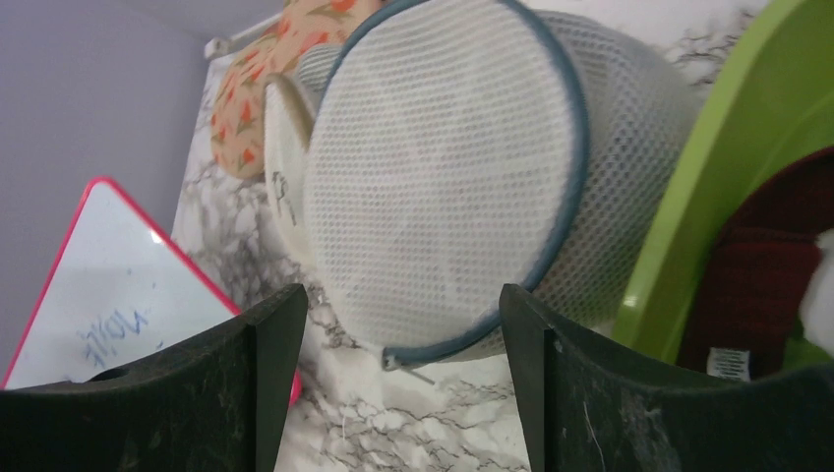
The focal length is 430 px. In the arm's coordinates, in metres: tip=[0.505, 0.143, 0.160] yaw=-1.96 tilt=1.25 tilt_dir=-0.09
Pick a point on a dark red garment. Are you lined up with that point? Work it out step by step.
Dark red garment: at (765, 258)
Where the gripper would land if it went straight down: (449, 298)
Gap right in the picture ≈ 0.098 m
Gap up in the picture ≈ 0.012 m
Picture right, in the arm's axes = (cos(yaw), sin(yaw)) = (cos(-1.96), sin(-1.96)) = (-0.379, -0.925)
Picture up, in the arm's axes = (-sin(yaw), cos(yaw)) = (0.925, -0.379)
Move = gap right × picture right + gap up × picture up = 0.098 × (-0.379, -0.925) + 0.012 × (0.925, -0.379) = (-0.026, -0.095) m
Goal = tip + move = (0.505, 0.143) + (-0.026, -0.095) = (0.479, 0.048) m
Length of the move = √((-0.026)² + (-0.095)²) = 0.098 m
Lined up (within 0.02 m)? 0.098 ≥ 0.02, so no
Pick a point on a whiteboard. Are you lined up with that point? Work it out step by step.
Whiteboard: at (129, 300)
Where the gripper would land if it went straight down: (449, 298)
Gap right in the picture ≈ -0.401 m
Gap up in the picture ≈ 0.032 m
Picture right, in the arm's axes = (cos(yaw), sin(yaw)) = (cos(-1.96), sin(-1.96)) = (-0.379, -0.925)
Picture up, in the arm's axes = (-sin(yaw), cos(yaw)) = (0.925, -0.379)
Move = gap right × picture right + gap up × picture up = -0.401 × (-0.379, -0.925) + 0.032 × (0.925, -0.379) = (0.182, 0.359) m
Goal = tip + move = (0.505, 0.143) + (0.182, 0.359) = (0.687, 0.502) m
Length of the move = √(0.182² + 0.359²) = 0.402 m
Lined up (within 0.02 m)? 0.402 ≥ 0.02, so no
